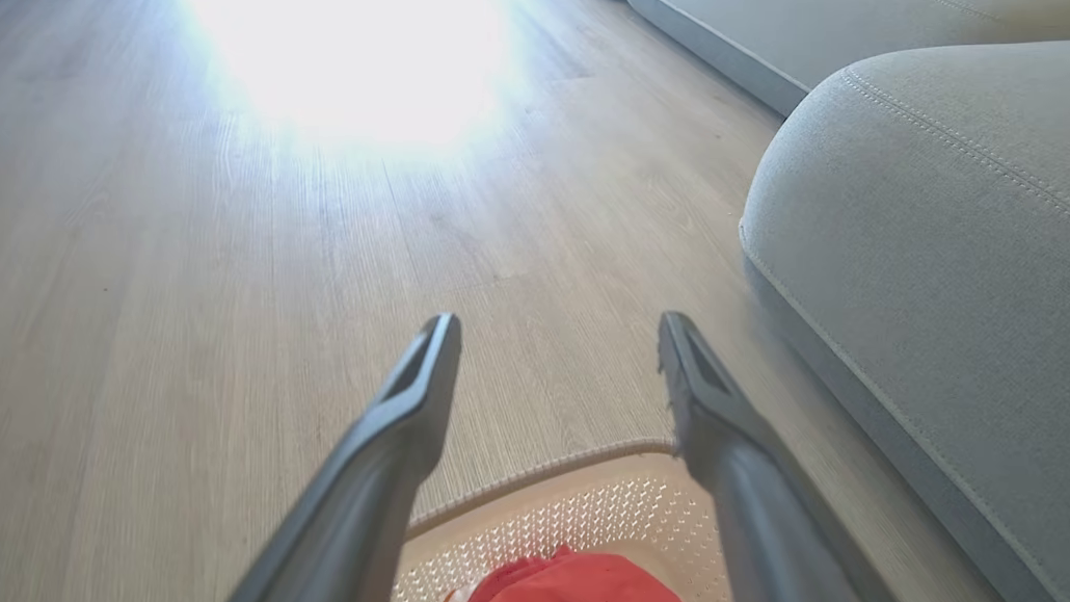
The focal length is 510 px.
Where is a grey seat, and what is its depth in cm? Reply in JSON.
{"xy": [1001, 271], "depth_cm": 37.2}
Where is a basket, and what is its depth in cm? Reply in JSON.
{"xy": [556, 522], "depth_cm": 40.5}
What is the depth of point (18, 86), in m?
1.041
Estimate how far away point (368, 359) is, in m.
0.615
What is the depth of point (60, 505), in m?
0.470
